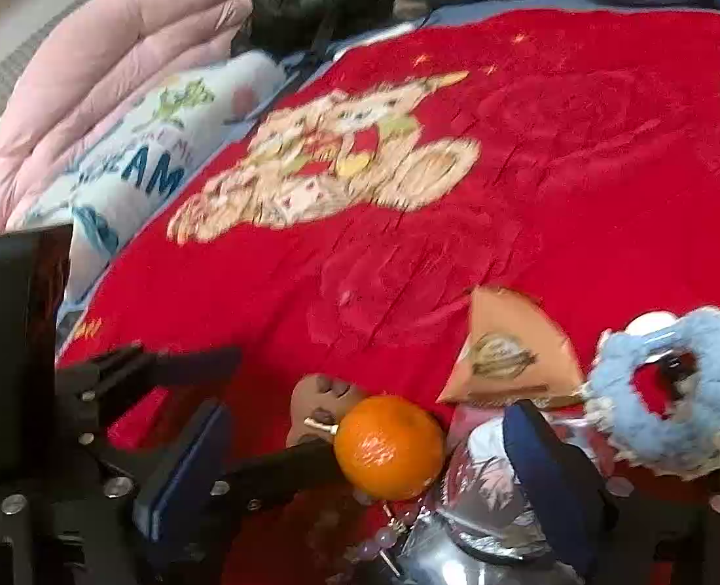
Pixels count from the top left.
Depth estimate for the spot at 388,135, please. 34.2 cm
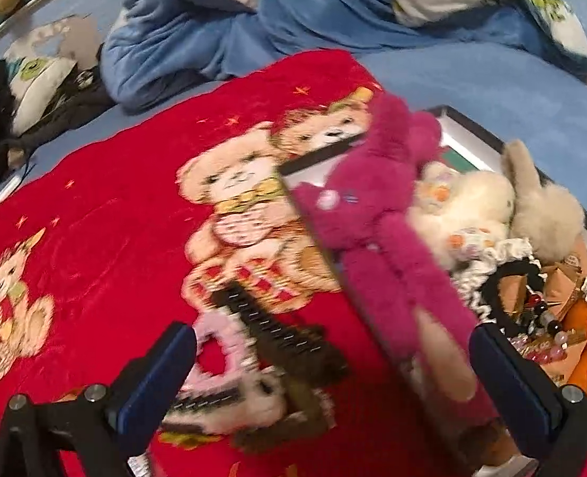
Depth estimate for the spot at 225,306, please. 23.1 cm
